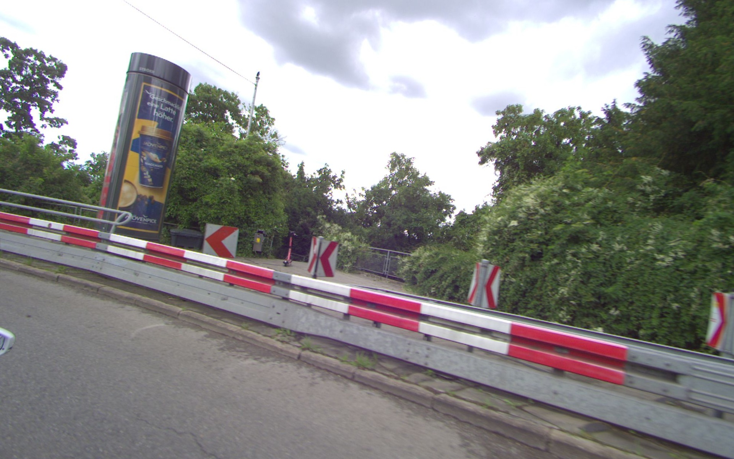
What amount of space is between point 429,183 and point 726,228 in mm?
21371

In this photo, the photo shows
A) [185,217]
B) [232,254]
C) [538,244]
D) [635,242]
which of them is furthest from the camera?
[185,217]

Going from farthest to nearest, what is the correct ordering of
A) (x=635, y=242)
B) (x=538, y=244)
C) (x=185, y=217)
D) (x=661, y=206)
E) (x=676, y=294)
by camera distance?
(x=185, y=217), (x=661, y=206), (x=538, y=244), (x=635, y=242), (x=676, y=294)

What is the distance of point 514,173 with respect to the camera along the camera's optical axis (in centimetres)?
2642

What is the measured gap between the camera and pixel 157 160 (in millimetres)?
9381

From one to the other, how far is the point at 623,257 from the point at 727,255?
1503mm

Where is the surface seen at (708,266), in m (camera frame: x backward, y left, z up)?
(-6.40, -5.78, -0.44)

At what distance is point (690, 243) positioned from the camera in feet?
21.9

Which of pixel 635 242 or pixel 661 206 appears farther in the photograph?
pixel 661 206

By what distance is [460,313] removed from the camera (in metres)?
8.35

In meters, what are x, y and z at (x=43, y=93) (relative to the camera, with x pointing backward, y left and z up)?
(-19.51, 16.83, 7.25)

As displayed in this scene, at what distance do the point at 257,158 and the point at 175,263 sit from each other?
10.9m

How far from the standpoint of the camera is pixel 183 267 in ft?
19.3

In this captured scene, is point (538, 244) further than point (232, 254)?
Yes

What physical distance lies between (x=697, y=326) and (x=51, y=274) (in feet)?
36.7

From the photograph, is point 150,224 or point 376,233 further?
point 376,233

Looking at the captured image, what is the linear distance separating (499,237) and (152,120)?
29.2ft

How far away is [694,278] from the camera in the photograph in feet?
21.4

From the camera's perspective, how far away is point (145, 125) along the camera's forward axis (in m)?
9.15

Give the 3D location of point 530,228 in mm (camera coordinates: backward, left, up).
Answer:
(-8680, -3713, 254)

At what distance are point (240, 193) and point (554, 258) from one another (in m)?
12.3

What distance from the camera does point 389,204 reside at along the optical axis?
1049 inches

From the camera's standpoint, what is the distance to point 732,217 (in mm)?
6397
